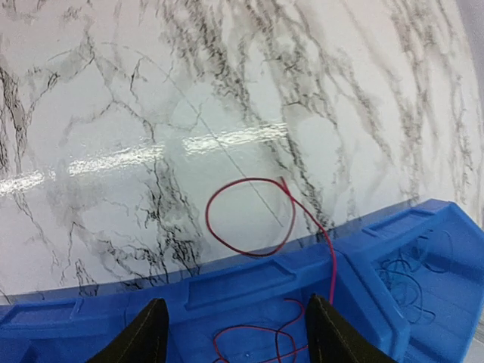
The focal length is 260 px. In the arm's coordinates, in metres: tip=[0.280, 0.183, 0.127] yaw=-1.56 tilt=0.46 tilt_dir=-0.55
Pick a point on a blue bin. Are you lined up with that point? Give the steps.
Blue bin: at (249, 276)
Going straight down, the gripper lands at: (201, 236)
Offset right in the picture ≈ 0.029 m
Offset up in the picture ≈ -0.021 m
Picture right, in the arm's axes = (cos(yaw), sin(yaw)) = (cos(-1.56), sin(-1.56)) = (0.011, -1.000)
Picture up, in the arm's axes = (-sin(yaw), cos(yaw)) = (1.000, 0.011)
Move = offset right · picture right + offset up · picture up = 0.029 · (0.011, -1.000) + (-0.021) · (1.000, 0.011) = (-0.021, -0.029) m
Target = tip + move = (0.280, 0.183) + (-0.021, -0.029) = (0.259, 0.154) m
Length of the move = √((-0.021)² + (-0.029)²) = 0.036 m
Lined up (within 0.02 m)? 0.036 ≥ 0.02, so no
